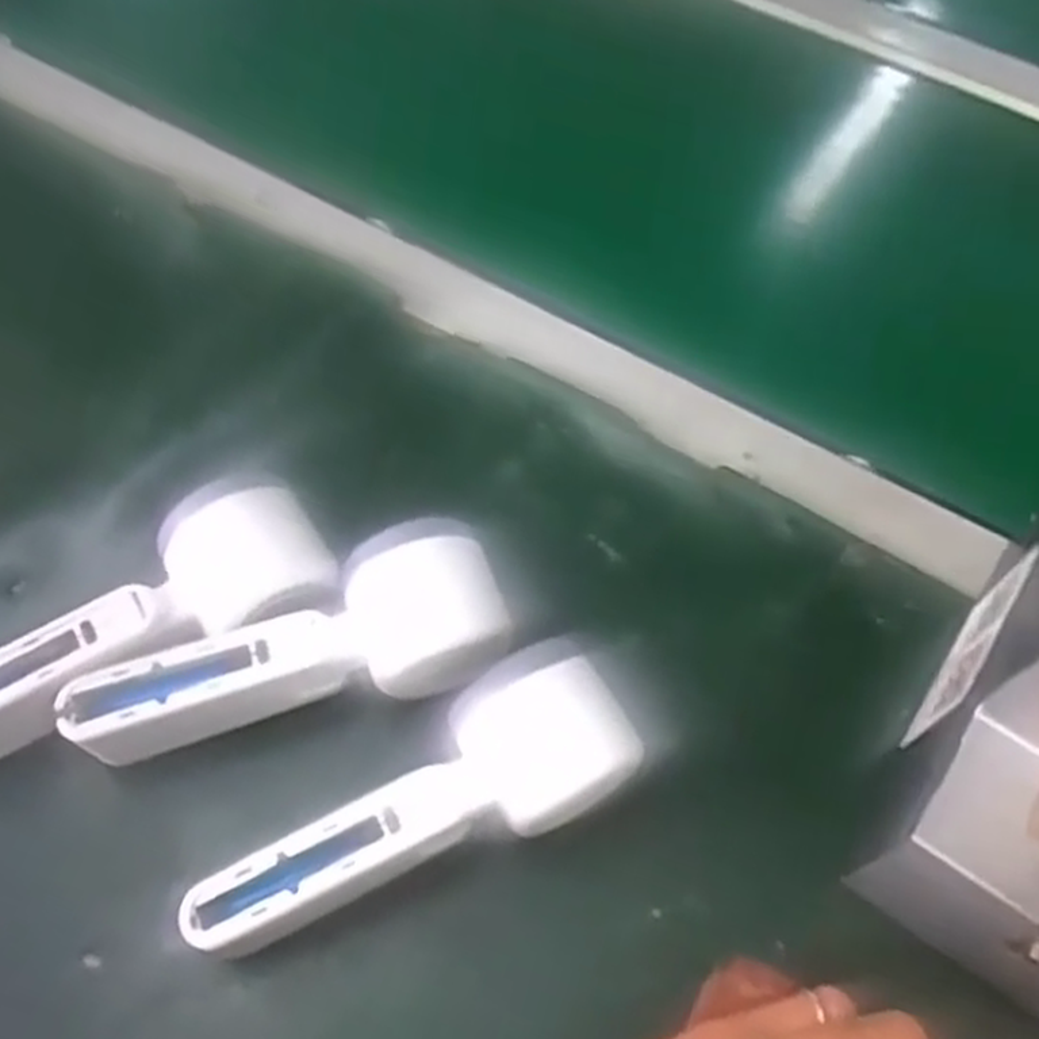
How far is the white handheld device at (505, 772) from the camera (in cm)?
36.7
